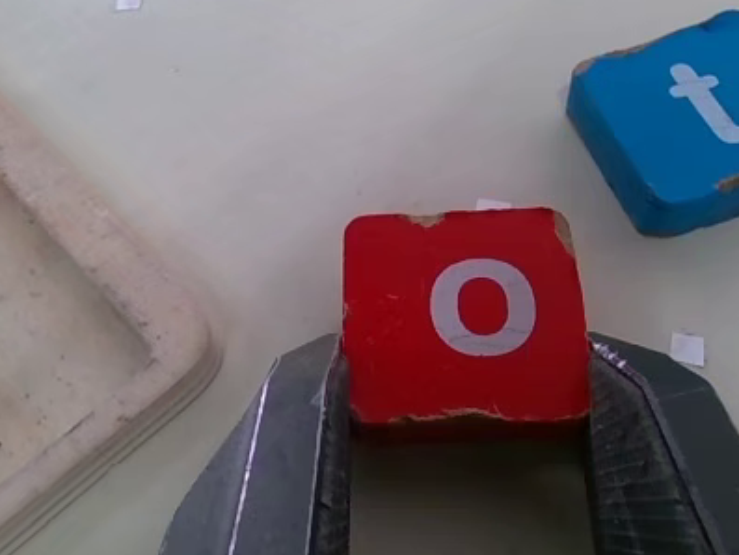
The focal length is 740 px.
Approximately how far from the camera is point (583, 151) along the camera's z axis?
122 mm

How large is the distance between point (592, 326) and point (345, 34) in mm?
75

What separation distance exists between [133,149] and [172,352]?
0.048 meters

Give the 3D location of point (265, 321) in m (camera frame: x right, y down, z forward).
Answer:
(-0.016, 0.007, 0.110)

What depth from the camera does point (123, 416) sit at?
0.315 ft

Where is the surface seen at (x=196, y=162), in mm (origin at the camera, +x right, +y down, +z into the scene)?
(-30, -20, 129)

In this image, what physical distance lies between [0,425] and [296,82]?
0.257 ft

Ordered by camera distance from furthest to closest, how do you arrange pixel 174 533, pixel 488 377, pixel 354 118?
pixel 354 118 > pixel 488 377 > pixel 174 533

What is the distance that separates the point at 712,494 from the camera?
0.063 meters

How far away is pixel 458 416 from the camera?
3.61 inches

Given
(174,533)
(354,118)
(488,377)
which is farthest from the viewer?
(354,118)

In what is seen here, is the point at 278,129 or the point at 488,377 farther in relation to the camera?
the point at 278,129

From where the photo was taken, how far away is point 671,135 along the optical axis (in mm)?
110

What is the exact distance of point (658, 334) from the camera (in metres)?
0.106

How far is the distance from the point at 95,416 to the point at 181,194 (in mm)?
44

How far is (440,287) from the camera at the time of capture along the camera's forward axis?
93 mm

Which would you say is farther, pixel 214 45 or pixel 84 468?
pixel 214 45

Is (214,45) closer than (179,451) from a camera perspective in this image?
No

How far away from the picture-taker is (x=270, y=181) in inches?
4.94

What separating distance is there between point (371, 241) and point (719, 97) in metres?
0.059

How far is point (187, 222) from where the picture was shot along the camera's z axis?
12.2 cm

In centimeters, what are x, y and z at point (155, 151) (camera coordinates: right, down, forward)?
(-3.8, -2.3, 13.1)

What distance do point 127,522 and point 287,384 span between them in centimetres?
3.6
